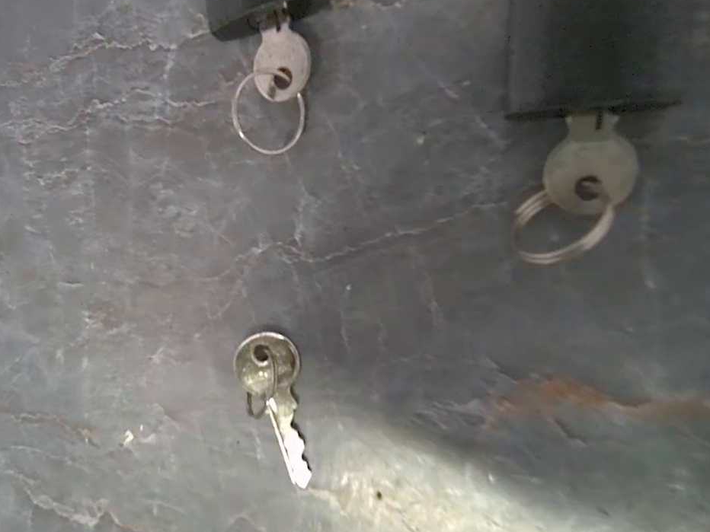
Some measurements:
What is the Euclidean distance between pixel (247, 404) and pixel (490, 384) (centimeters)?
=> 6.8 cm
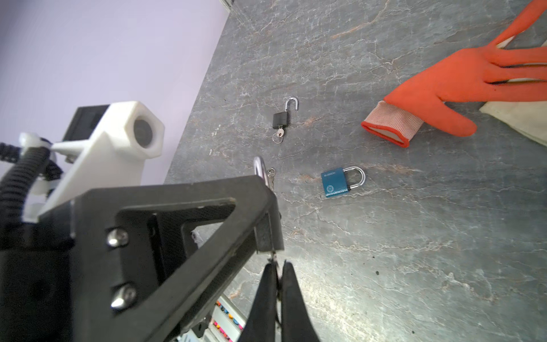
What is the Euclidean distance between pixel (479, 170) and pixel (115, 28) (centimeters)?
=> 74.4 cm
